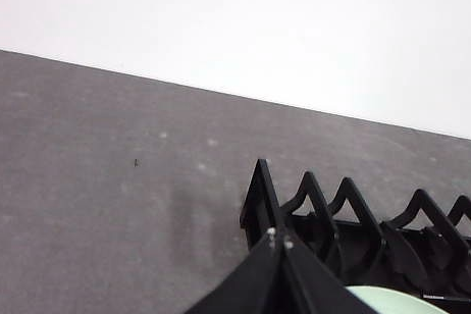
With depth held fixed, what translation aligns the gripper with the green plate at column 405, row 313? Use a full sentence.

Relative to where the gripper currently aims, the green plate at column 405, row 313 lies 0.110m to the right and 0.204m down.

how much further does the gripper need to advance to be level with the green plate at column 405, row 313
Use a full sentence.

Projected onto the approach axis, the distance from the fingertips to the green plate at column 405, row 313 comes to 0.217m.

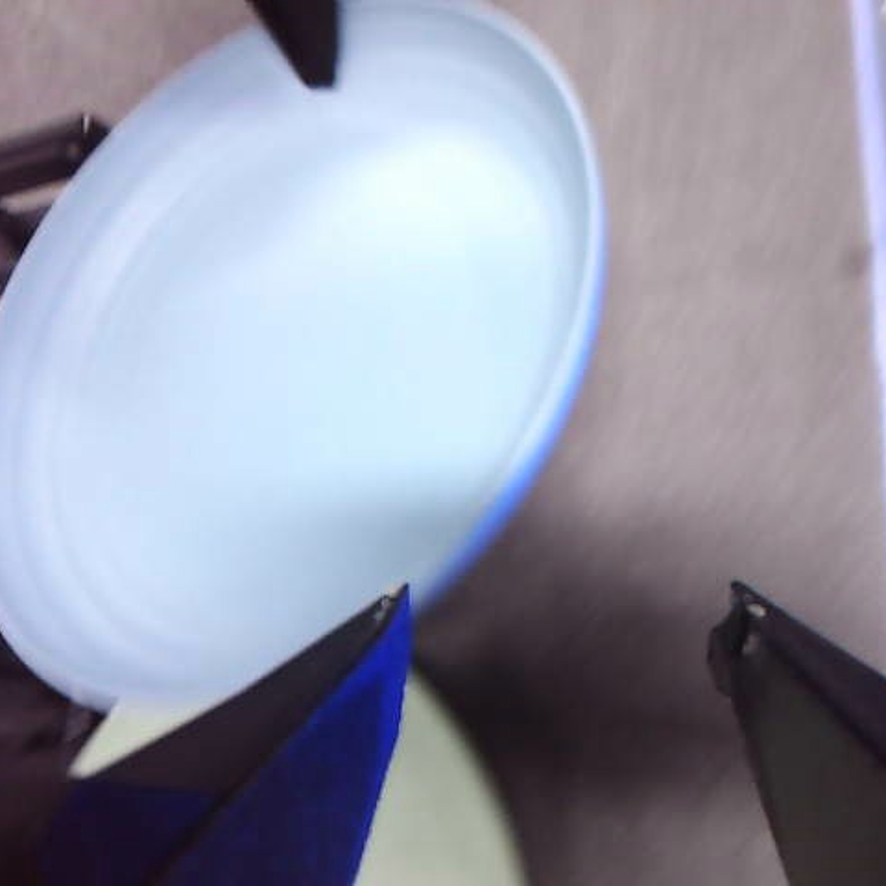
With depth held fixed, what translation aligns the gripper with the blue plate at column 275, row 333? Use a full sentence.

Relative to where the gripper currently aims, the blue plate at column 275, row 333 lies 0.093m to the left and 0.011m up.

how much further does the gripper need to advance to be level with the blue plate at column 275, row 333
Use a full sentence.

Projected onto the approach axis, the distance from the fingertips to the blue plate at column 275, row 333 comes to 0.147m.

